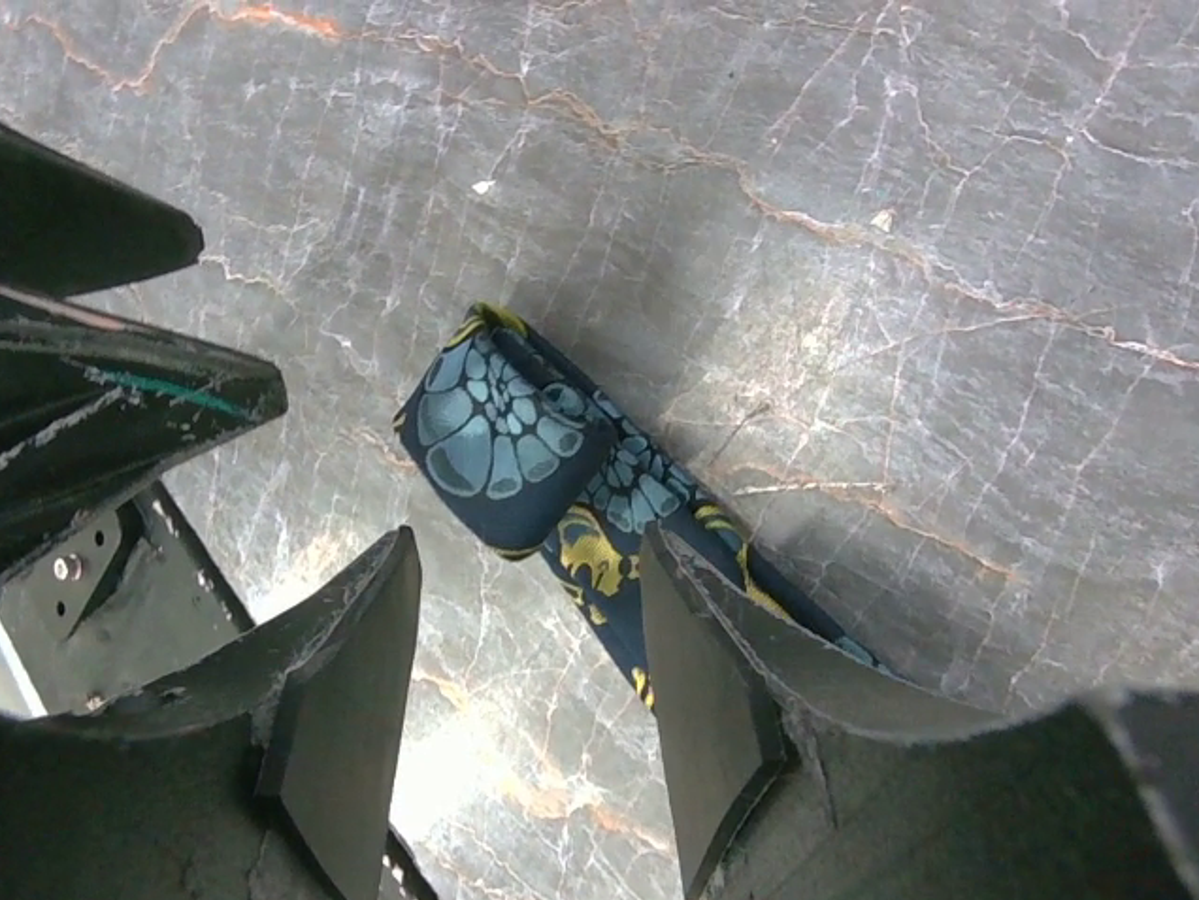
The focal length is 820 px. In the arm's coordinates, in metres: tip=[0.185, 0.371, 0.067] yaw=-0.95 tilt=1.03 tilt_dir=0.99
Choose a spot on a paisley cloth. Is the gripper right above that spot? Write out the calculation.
Paisley cloth: pixel (549, 472)
Spot straight below the gripper: (635, 533)
Offset right in the image ≈ -0.008 m
Offset up in the image ≈ 0.014 m
Image right, in the arm's axes = (cos(yaw), sin(yaw)) = (cos(-0.95), sin(-0.95)) = (0.582, -0.813)
Image up, in the arm's axes = (-sin(yaw), cos(yaw)) = (0.813, 0.582)
Move = offset right × image right + offset up × image up = -0.008 × (0.582, -0.813) + 0.014 × (0.813, 0.582) = (0.007, 0.015) m
Goal = tip + move = (0.185, 0.371) + (0.007, 0.015) = (0.192, 0.386) m
Distance to move = √(0.007² + 0.015²) = 0.017 m
Lined up (within 0.02 m)? 0.017 < 0.02, so yes
